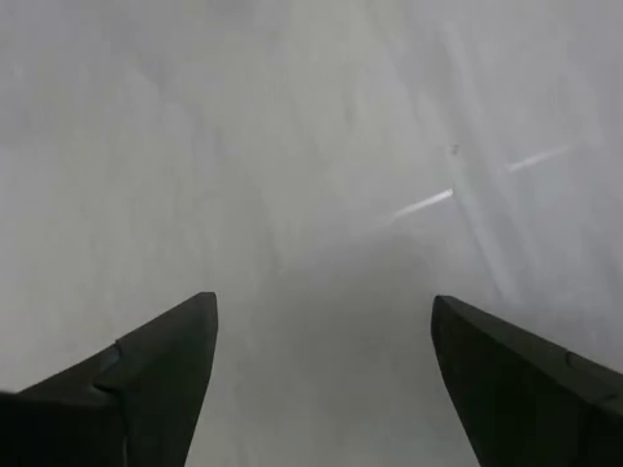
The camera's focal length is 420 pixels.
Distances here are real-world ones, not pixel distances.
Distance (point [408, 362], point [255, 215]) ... 6.3 cm
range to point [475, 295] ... 12.0 cm
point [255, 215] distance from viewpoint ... 13.3 cm
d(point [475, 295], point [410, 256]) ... 2.1 cm
